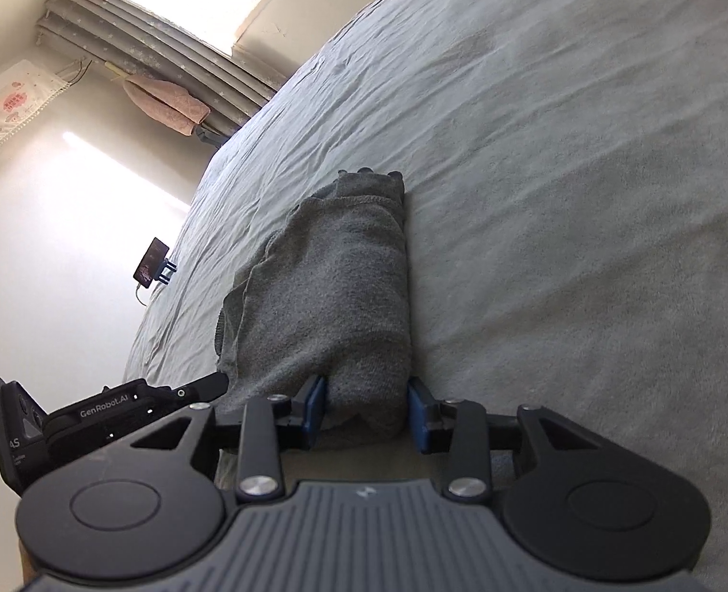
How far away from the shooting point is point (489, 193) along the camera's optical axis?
0.192 meters

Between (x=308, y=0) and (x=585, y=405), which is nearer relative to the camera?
(x=585, y=405)

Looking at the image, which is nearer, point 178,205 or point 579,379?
point 579,379

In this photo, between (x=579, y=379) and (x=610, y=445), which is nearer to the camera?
(x=610, y=445)

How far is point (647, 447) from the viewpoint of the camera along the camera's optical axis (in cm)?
8.2

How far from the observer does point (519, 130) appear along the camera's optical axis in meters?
0.196

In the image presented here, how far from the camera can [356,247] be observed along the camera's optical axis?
0.609 ft

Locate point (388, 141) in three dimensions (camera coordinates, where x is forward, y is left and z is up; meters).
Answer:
(0.317, -0.024, 0.148)

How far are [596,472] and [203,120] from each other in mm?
2812

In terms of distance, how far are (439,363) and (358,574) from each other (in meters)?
0.132

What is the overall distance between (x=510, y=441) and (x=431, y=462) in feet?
0.169

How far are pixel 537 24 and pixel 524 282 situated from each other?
0.889 feet

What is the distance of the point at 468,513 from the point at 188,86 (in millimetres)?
2760

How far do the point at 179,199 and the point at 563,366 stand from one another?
8.215 ft

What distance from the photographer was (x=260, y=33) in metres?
1.851

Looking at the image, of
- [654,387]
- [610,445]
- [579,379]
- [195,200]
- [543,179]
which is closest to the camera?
[610,445]

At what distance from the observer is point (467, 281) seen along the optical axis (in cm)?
17.4

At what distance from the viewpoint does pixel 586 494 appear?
0.047m

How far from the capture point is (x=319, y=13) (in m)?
1.759

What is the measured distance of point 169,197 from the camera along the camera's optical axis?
2074mm

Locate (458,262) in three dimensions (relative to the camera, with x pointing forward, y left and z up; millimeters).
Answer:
(184, -50, 18)

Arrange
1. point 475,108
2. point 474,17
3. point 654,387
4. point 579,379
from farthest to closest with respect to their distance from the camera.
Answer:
1. point 474,17
2. point 475,108
3. point 579,379
4. point 654,387

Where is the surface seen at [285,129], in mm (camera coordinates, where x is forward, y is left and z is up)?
(733, 179, 378)
